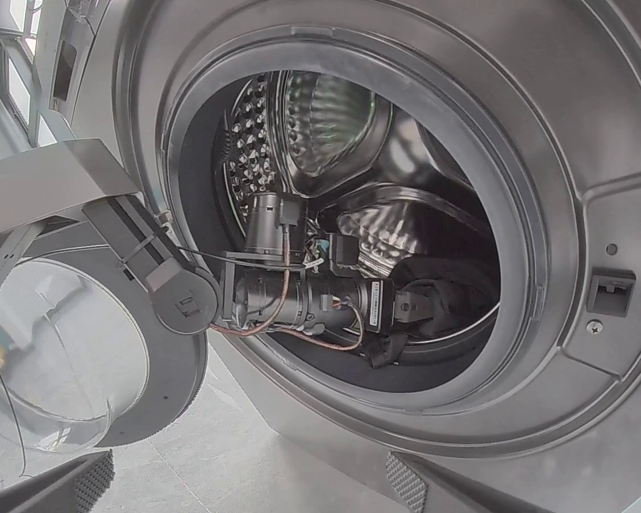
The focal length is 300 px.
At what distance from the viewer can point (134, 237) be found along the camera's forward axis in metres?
0.193

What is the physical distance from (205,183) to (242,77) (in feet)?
0.531

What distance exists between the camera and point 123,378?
0.318m

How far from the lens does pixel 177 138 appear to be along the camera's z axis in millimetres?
212

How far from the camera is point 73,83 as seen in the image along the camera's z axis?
229mm

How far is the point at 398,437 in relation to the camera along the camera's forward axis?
28.4 centimetres

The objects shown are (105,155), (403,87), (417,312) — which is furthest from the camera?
(417,312)

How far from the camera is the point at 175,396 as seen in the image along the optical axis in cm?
36.8

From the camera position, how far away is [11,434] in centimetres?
21.4

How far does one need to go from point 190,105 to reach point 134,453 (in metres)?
0.901

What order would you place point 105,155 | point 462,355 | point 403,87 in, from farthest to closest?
point 462,355
point 105,155
point 403,87

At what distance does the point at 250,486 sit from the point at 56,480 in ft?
1.999

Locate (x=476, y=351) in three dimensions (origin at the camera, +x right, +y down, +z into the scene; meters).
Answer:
(0.127, 0.071, 0.223)

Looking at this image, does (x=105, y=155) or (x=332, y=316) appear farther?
(x=332, y=316)

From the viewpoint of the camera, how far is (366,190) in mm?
497

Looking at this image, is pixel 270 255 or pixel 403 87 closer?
pixel 403 87

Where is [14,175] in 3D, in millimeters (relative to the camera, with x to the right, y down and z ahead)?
(-202, -68, 132)

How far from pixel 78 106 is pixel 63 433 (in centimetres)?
46.9

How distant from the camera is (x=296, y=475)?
0.491m

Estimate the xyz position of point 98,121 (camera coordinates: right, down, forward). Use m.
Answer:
(-0.228, -0.160, 0.252)

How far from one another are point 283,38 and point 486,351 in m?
0.203

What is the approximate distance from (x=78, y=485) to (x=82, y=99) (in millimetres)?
364

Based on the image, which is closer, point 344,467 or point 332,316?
point 332,316
